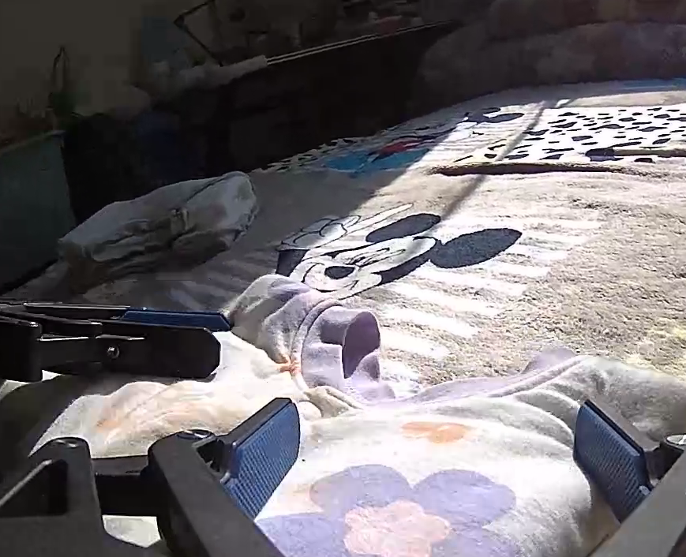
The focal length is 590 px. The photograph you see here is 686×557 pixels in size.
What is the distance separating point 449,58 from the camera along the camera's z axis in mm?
1393

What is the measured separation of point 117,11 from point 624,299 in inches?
72.19

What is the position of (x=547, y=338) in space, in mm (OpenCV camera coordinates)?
(94, 28, 261)

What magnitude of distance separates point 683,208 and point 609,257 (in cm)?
8.5

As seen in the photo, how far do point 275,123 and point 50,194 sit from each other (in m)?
0.616

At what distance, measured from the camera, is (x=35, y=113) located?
4.290ft

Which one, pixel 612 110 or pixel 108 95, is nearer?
pixel 612 110

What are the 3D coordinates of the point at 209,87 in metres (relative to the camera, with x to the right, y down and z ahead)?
(-0.349, -0.476, 1.415)

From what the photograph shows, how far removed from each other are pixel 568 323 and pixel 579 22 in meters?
1.103

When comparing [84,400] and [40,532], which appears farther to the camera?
[84,400]

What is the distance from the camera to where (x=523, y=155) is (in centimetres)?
62.1

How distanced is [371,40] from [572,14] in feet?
2.183

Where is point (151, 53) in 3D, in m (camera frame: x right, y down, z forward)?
(-0.619, -0.691, 1.683)

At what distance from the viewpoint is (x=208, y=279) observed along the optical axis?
0.493 metres

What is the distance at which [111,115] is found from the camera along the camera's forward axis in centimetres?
138.0

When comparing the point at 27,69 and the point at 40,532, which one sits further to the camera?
the point at 27,69

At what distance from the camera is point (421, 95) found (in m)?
1.454

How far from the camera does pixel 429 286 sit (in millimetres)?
351

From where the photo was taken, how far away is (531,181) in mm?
503

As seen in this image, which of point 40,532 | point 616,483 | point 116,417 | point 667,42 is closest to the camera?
point 40,532

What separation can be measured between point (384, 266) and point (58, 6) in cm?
167.0

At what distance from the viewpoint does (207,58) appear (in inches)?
69.80

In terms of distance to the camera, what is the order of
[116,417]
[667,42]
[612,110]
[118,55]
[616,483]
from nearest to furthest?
[616,483] < [116,417] < [612,110] < [667,42] < [118,55]
